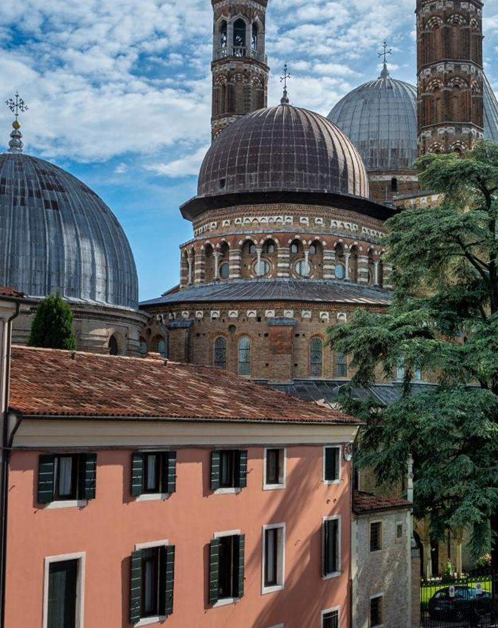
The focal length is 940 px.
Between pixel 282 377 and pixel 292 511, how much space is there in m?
24.9

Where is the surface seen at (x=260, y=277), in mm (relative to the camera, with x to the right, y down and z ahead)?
(696, -2151, 54902)

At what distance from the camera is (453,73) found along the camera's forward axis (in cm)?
6547

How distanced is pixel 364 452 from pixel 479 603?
20.6 ft

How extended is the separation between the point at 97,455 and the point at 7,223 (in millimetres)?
28988

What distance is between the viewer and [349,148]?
59.8 metres

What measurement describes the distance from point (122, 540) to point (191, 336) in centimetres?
3231

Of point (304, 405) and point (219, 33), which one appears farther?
point (219, 33)

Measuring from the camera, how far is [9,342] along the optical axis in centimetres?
1712

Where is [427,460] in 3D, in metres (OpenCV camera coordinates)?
(5.40, 4.40, 28.37)

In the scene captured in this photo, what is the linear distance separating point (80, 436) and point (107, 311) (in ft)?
95.4

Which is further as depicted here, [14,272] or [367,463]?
[14,272]

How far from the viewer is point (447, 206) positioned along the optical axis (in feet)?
103

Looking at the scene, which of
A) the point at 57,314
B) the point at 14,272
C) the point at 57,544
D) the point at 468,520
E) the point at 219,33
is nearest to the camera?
the point at 57,544

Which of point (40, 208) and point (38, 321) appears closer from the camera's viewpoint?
point (38, 321)

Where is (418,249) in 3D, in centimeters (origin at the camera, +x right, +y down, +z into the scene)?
(553, -211, 3037)

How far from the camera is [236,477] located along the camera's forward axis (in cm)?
2216

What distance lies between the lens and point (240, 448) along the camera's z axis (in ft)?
72.8

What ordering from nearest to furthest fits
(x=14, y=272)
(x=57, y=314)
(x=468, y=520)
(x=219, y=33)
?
(x=468, y=520), (x=57, y=314), (x=14, y=272), (x=219, y=33)

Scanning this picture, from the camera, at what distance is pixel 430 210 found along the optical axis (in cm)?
3053

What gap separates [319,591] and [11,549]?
33.9ft

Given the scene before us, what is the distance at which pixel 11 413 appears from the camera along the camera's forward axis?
16.8m

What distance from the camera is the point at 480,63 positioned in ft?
218
